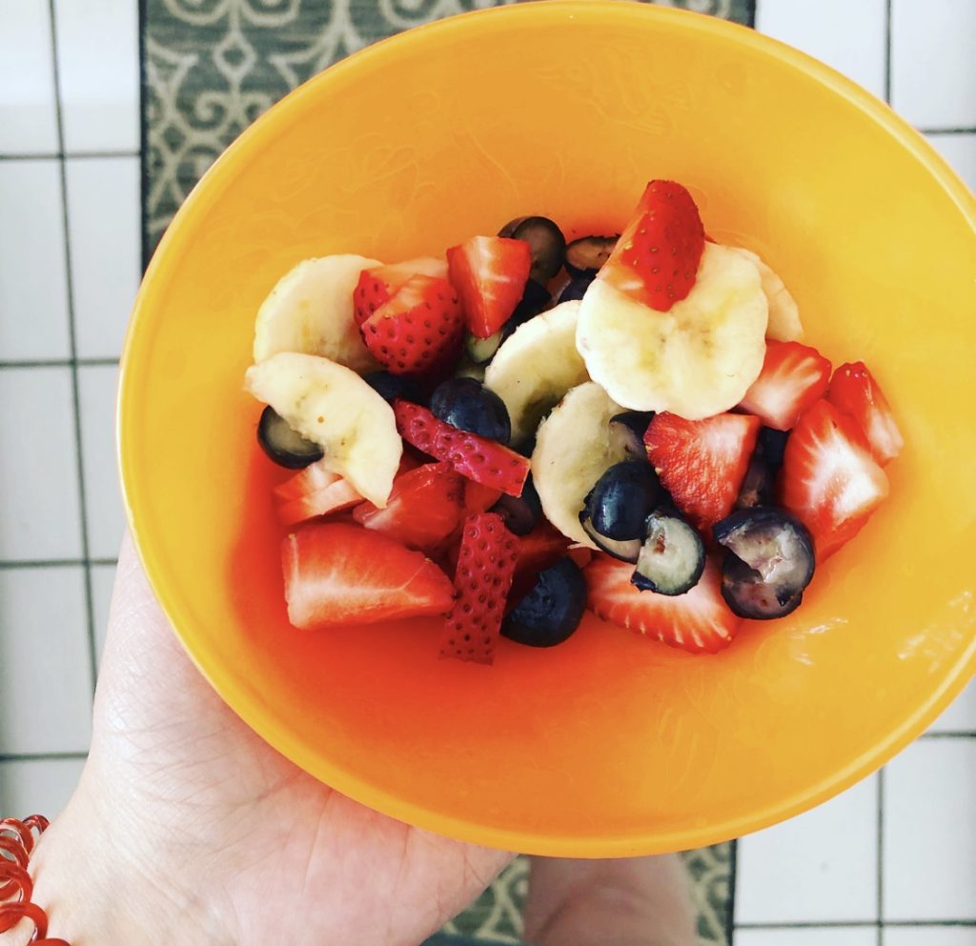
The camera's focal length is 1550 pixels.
| the fruit salad @ 559,434 distance from the blueberry @ 764,562 | 4.0 centimeters |
| the blueberry @ 764,562 depth value | 24.6 centimeters |
| the fruit salad observed depth | 25.8 centimeters |
| the sliced banana @ 680,340 camera depth | 25.3 centimeters |
| measured depth of the red strawberry slice @ 357,577 | 25.1 centimeters |
| measured depth of the surface at 401,754 | 25.2 centimeters |
| the surface at 638,136 distance to camera | 27.0 centimeters |
